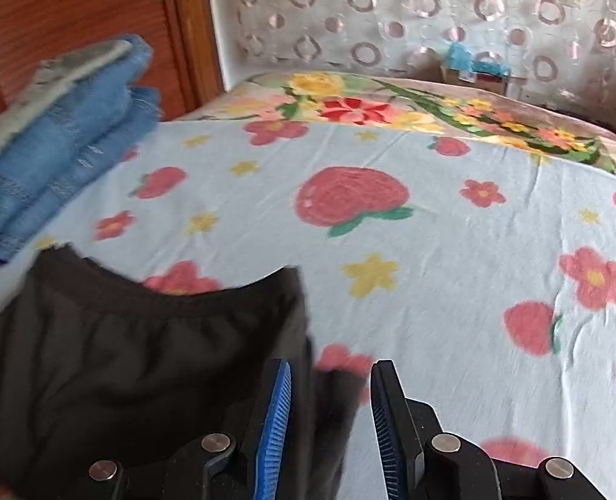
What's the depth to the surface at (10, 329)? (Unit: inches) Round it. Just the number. 6
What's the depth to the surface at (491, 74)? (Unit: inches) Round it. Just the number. 59
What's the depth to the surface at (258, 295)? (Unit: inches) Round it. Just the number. 7
